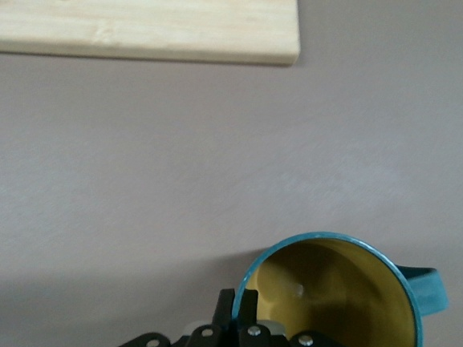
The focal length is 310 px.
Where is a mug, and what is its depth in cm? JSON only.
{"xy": [329, 284], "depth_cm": 21.3}
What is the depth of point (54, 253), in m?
0.21
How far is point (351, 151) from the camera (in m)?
0.25
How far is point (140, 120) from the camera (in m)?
0.23
